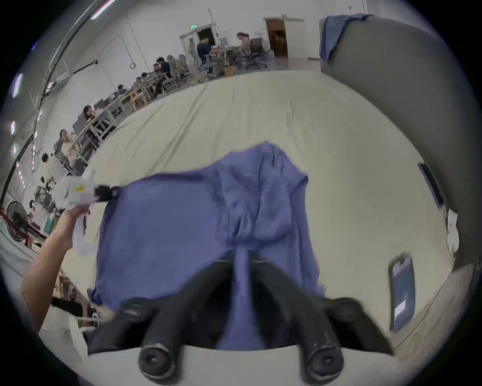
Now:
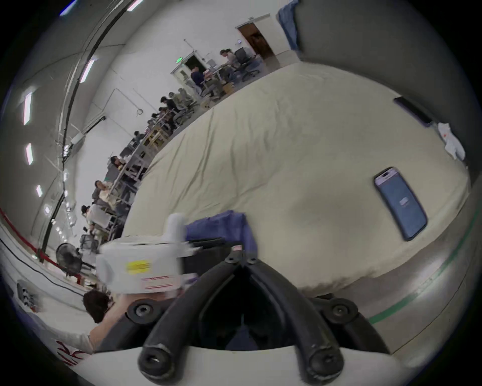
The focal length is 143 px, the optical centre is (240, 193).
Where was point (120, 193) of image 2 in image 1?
[81, 149]
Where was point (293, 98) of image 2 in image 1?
[312, 108]
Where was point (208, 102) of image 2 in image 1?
[203, 78]
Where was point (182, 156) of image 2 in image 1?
[150, 129]
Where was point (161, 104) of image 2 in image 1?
[155, 64]
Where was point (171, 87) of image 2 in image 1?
[173, 50]
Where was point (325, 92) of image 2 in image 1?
[352, 118]
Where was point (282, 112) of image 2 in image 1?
[297, 119]
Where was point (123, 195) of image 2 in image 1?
[84, 152]
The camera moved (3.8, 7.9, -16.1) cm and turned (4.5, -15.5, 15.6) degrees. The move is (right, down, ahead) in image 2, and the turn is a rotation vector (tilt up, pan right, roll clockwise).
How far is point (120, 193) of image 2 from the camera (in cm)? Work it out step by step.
In image 1: (81, 149)
Lens distortion: too large to triangulate
Depth by eye ≈ 216.0 cm
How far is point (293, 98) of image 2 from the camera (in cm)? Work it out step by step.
In image 1: (312, 108)
Lens distortion: too large to triangulate
Depth by eye ≈ 53.2 cm
